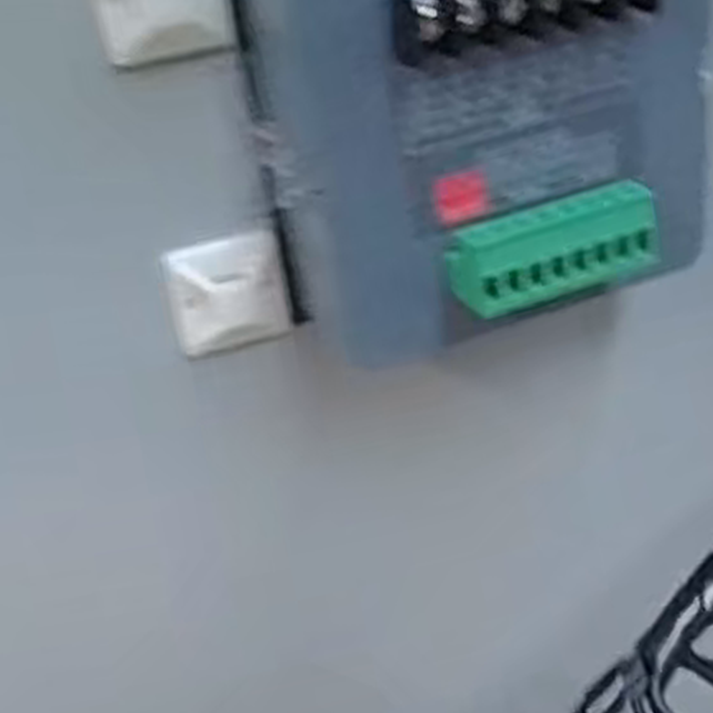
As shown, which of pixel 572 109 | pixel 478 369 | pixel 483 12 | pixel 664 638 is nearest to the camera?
pixel 483 12

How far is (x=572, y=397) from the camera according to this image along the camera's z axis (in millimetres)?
322

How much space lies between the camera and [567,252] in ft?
0.794

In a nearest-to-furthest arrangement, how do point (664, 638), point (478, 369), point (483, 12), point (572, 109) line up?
point (483, 12)
point (572, 109)
point (664, 638)
point (478, 369)

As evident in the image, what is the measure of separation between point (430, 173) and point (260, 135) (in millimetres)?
38

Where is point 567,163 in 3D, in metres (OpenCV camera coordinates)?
(0.045, -0.040, 0.252)

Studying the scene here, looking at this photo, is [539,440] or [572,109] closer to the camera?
[572,109]

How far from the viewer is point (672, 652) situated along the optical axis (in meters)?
0.277

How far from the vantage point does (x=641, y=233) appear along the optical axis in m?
0.246

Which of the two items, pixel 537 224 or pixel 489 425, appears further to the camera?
pixel 489 425

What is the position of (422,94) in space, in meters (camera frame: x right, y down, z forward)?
(0.013, -0.050, 0.233)

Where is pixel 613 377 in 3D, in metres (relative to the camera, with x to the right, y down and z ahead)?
(0.071, 0.006, 0.324)

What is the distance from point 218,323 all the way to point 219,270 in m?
0.012

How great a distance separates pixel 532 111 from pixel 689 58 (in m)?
0.037

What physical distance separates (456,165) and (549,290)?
0.031m

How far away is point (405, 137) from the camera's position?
0.769 feet

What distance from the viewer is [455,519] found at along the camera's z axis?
0.329 meters

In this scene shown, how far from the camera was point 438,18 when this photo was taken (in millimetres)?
222

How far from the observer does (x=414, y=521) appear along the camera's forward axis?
1.075 ft

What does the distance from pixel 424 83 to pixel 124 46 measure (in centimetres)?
5.8

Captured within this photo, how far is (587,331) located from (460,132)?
0.302 ft

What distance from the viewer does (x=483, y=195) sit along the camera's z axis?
0.813ft
